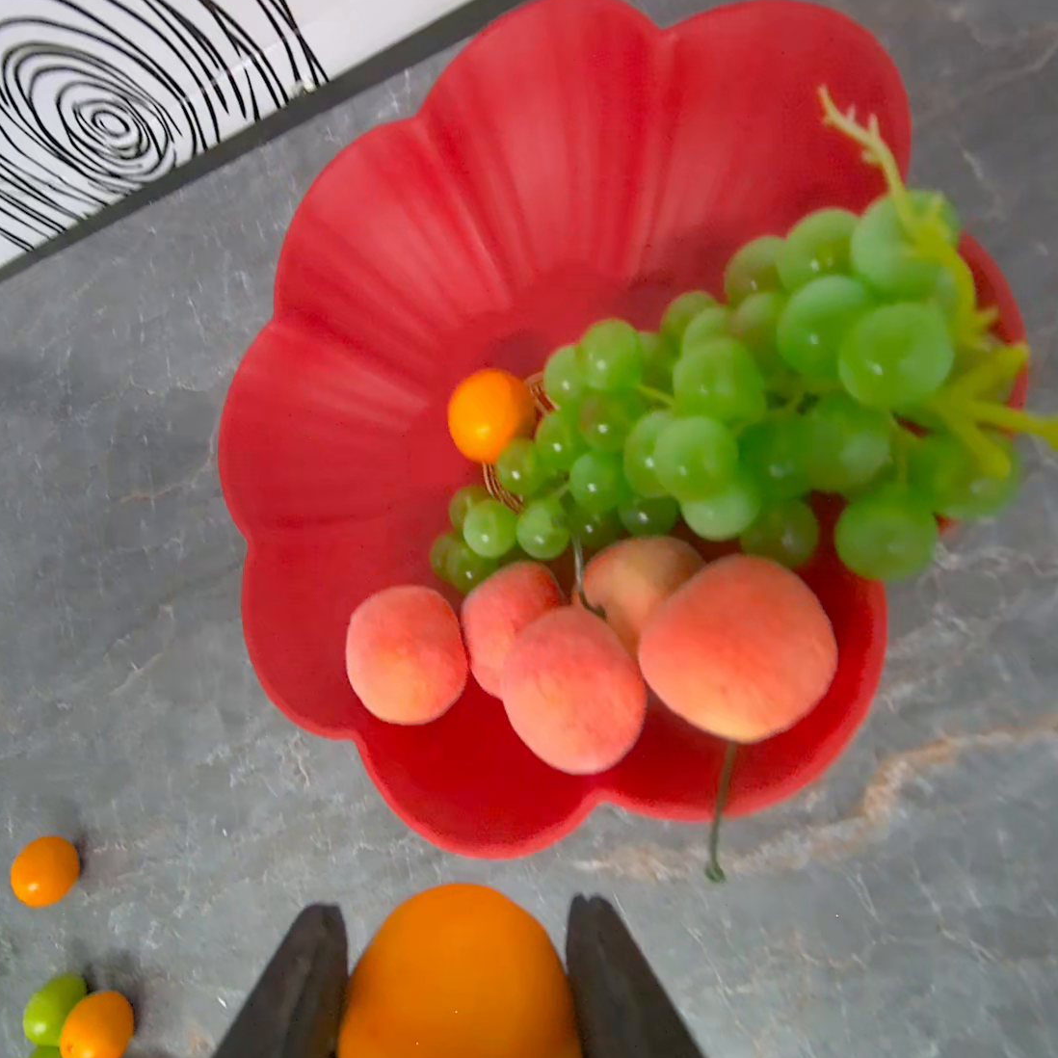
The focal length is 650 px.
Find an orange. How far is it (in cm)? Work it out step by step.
Pixel: (461, 1022)
Edges: (345, 1014), (574, 1014)
Span in pixels = 574 − 345 = 229 px
True span ≈ 2.8 cm
Depth = focal length × true span / span in pixels = 650 × 2.8 / 229 = 7.9 cm
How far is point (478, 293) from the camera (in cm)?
26.8
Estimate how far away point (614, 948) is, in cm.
7.9
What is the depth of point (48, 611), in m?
0.414
